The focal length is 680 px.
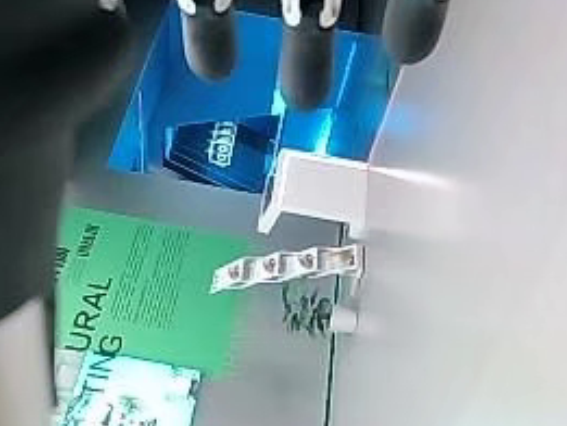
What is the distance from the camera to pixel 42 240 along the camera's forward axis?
0.07 m

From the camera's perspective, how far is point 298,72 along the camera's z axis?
0.20 m

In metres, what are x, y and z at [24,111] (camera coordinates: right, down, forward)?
(-0.022, -0.009, 0.057)

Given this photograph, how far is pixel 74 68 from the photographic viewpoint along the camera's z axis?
0.06 meters

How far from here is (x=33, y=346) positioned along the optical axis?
2.71 inches

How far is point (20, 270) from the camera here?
0.06m

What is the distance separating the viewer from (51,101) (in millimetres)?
59

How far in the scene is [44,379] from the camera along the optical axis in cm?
7.2

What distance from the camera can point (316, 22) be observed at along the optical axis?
183mm

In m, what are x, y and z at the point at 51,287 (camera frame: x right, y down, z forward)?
(-0.024, 0.008, 0.070)

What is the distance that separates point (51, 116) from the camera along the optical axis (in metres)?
0.06
